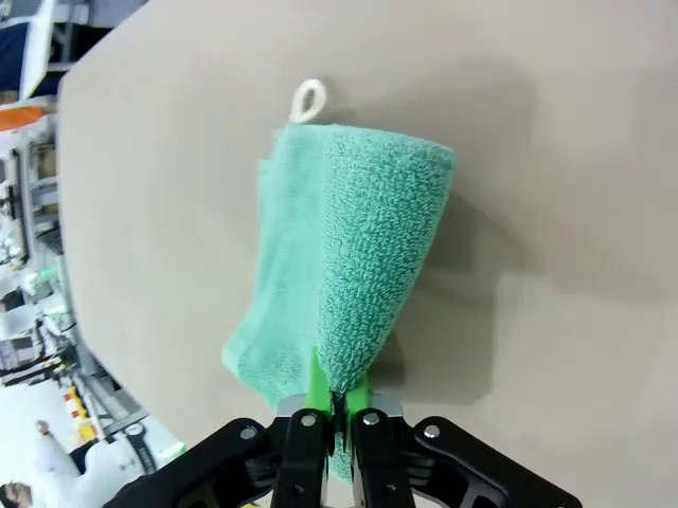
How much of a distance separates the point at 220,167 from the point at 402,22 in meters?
0.183

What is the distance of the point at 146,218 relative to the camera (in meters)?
0.399

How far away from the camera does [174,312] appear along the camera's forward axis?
1.308 feet

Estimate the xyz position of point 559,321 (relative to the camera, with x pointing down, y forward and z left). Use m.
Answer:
(0.029, 0.167, -0.109)

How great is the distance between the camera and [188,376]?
1.372 ft

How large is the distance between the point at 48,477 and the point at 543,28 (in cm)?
91.9

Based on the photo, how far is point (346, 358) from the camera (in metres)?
0.122

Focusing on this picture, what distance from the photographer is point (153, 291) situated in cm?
42.4

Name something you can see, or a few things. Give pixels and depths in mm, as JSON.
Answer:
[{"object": "towel", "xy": [366, 245], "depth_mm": 114}]

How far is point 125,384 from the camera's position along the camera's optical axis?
0.607 meters

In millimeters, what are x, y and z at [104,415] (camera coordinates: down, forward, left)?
(825, 1671, 1276)

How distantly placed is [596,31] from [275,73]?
0.661 ft

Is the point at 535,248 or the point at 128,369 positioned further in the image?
the point at 128,369

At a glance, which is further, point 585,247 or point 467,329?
point 467,329

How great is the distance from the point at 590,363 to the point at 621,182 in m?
0.090

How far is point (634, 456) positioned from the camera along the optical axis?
0.483 feet

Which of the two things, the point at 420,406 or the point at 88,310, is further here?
the point at 88,310

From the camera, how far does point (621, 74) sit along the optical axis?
0.122 m
